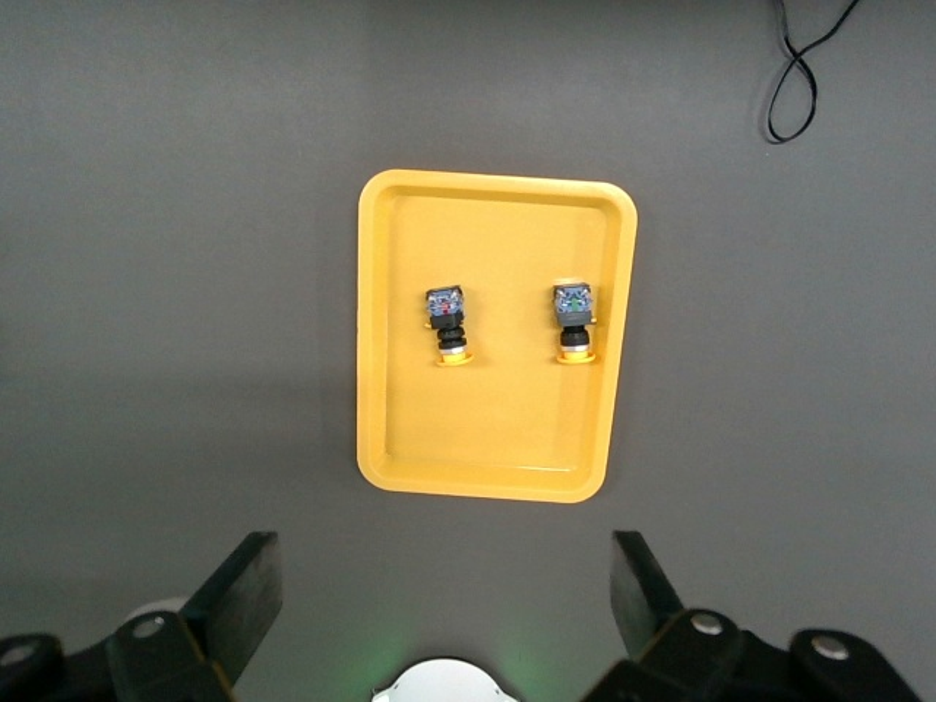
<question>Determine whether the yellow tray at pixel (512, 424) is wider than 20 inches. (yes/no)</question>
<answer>No</answer>
